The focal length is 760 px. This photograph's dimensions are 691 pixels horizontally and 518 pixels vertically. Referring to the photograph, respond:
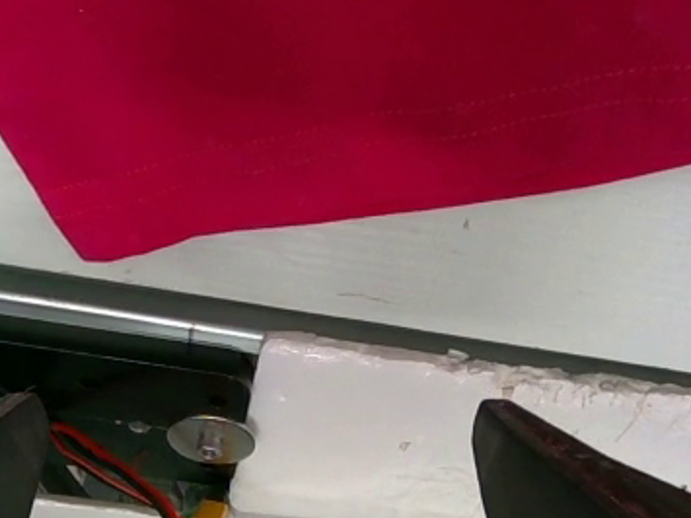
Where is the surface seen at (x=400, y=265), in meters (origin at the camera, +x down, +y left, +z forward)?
(0.002, -0.014, 0.202)

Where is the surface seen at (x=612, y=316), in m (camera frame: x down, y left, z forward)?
(0.016, -0.073, 0.214)

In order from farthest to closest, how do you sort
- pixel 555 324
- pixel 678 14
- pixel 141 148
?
pixel 555 324 → pixel 141 148 → pixel 678 14

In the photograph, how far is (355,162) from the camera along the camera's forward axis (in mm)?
177

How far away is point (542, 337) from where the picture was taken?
22.1 centimetres

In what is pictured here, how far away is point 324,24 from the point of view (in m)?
0.153

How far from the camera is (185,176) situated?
180 mm

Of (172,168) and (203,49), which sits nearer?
(203,49)

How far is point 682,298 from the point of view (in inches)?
8.22

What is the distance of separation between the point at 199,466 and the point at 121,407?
0.037 metres

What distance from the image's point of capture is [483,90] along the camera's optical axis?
16.4 centimetres

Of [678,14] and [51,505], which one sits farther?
[51,505]

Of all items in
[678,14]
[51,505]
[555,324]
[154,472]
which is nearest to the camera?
[678,14]

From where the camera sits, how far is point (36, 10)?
152mm

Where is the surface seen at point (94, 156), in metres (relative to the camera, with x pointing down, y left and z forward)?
(-0.024, 0.059, 0.176)

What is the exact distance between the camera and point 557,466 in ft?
0.343

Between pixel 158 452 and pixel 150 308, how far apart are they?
7.5 centimetres

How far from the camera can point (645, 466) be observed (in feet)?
0.860

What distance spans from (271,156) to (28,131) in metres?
0.056

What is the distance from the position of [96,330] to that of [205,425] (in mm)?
55

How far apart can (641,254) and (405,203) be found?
0.063 m

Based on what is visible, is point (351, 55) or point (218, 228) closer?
point (351, 55)

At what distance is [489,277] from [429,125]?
0.171 ft
